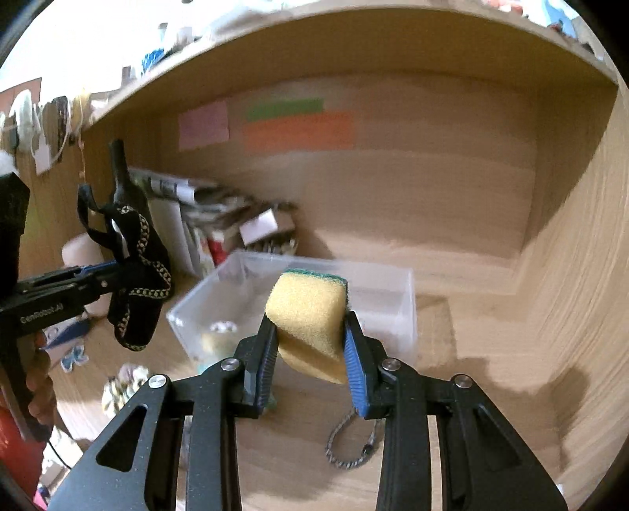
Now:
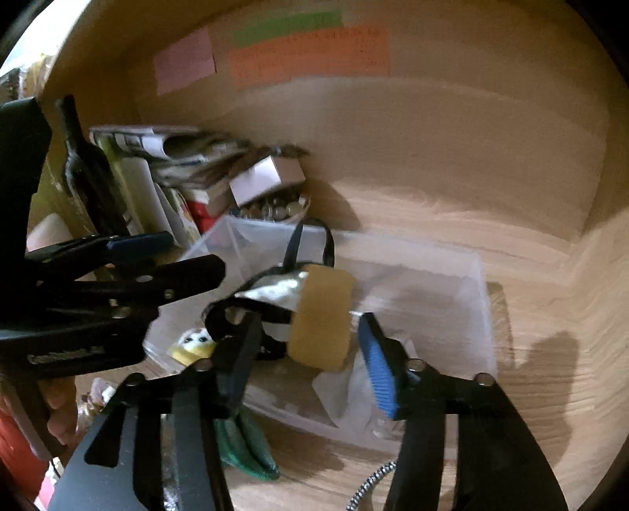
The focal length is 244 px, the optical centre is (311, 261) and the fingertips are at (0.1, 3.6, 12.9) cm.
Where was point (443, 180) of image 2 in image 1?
[397, 223]
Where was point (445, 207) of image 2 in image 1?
[399, 244]
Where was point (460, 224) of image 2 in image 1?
[411, 255]
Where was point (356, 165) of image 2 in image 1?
[332, 216]
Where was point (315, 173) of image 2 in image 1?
[302, 223]
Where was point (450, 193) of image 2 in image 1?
[403, 233]
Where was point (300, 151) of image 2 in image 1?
[291, 206]
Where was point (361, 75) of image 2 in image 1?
[336, 149]
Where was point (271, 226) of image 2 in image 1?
[270, 258]
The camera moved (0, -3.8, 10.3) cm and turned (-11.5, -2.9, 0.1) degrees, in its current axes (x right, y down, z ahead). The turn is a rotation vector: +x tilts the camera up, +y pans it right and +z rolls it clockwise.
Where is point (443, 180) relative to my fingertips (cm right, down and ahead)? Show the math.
In image 1: (397, 223)
Lens distortion: too large to triangulate
Depth by eye ≈ 25.2 cm
Right of the camera ≈ 16.0 cm
Down from the camera ≈ -9.8 cm
From the fingertips = (right, down, depth) − fingertips = (16.0, -9.8, 25.2) − (0.1, 3.6, 12.9) = (15.9, -13.4, 12.3) cm
If I closed now, would that point be between the fingertips? no
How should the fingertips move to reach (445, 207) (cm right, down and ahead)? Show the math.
In image 1: (399, 244)
Lens distortion: too large to triangulate
Depth by eye ≈ 27.3 cm
Right of the camera ≈ 17.2 cm
Down from the camera ≈ -6.8 cm
From the fingertips = (right, down, depth) − fingertips = (17.2, -6.8, 27.3) − (0.1, 3.6, 12.9) = (17.1, -10.4, 14.4) cm
If I closed now, would that point be between the fingertips? no
